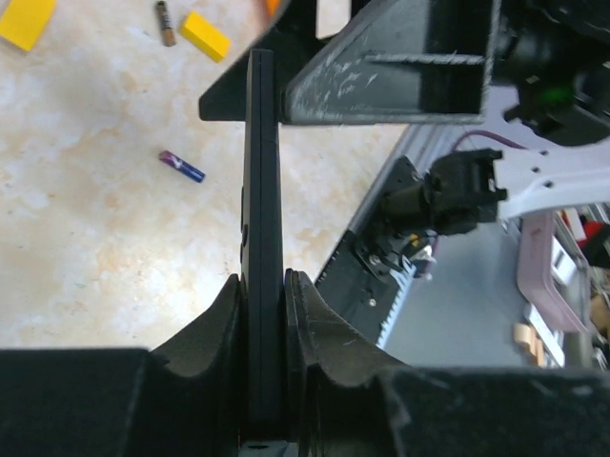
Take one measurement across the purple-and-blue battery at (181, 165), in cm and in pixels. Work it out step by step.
Actual span ~ 4.4 cm
Edges: (160, 152), (202, 178)
Apparent span = sqrt((202 - 160)**2 + (178 - 152)**2) = 49 px
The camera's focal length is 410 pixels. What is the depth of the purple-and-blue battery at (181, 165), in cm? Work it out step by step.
Distance = focal length * actual span / apparent span = 410 * 4.4 / 49 = 36.8 cm
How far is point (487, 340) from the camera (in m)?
0.667
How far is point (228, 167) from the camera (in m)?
0.417
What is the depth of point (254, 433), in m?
0.093
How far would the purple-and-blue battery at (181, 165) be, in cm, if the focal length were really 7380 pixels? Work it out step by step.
Distance = focal length * actual span / apparent span = 7380 * 4.4 / 49 = 662.7 cm
